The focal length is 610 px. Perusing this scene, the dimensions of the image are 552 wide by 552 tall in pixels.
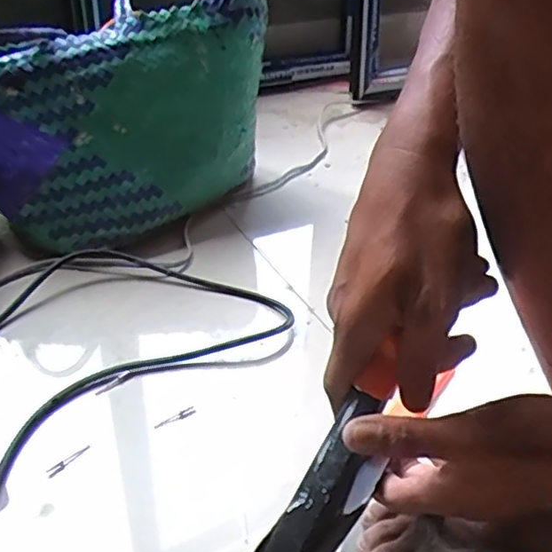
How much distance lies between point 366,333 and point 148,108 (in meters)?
0.485

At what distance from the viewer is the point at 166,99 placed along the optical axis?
69.8cm

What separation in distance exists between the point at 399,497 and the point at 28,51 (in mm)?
605

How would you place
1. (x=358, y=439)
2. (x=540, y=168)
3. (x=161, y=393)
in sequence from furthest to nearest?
(x=161, y=393) → (x=358, y=439) → (x=540, y=168)

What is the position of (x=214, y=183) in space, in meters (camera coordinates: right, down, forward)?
(-0.080, -0.120, 0.779)

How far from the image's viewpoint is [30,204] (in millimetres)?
691

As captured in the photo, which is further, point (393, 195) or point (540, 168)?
point (393, 195)

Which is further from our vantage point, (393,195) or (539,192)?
(393,195)

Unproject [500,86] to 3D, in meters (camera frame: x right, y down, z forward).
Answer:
(0.089, -0.076, 0.242)

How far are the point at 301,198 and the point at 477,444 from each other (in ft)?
1.997

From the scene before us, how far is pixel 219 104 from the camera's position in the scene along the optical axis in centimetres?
73.7

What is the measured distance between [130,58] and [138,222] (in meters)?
0.191

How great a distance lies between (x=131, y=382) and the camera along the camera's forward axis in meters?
0.549

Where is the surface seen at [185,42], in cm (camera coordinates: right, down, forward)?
(-10.9, -27.9, 70.6)

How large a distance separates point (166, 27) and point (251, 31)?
0.108 m

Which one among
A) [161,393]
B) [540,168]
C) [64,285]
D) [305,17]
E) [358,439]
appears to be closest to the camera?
[540,168]

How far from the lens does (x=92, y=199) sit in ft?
2.300

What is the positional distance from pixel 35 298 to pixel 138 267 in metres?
0.116

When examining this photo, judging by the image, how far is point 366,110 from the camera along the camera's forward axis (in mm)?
1178

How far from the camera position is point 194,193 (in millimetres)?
758

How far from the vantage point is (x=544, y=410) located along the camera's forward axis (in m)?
0.307

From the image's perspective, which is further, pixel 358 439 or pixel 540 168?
pixel 358 439

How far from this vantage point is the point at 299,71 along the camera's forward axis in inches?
49.50
